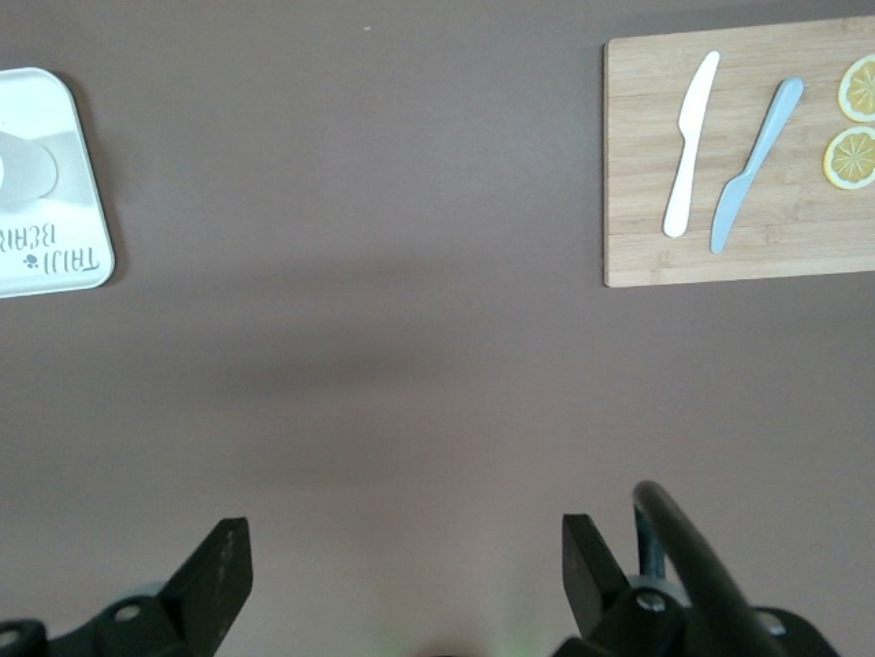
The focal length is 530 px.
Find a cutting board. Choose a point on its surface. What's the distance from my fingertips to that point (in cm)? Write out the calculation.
Where the fingertips would meet: at (405, 523), depth ≈ 16.4 cm
Cutting board: at (643, 205), depth ≈ 53.0 cm
Forward = object depth − fingertip depth = 53.0 − 16.4 = 36.6 cm
Right of the fingertips ≈ 21.4 cm
Down from the fingertips ≈ -18.5 cm
Distance = √(forward² + right² + down²) = √(36.6² + 21.4² + (-18.5)²) = 46.3 cm
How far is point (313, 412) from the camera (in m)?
0.607
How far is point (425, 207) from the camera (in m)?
0.549
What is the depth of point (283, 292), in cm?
57.4
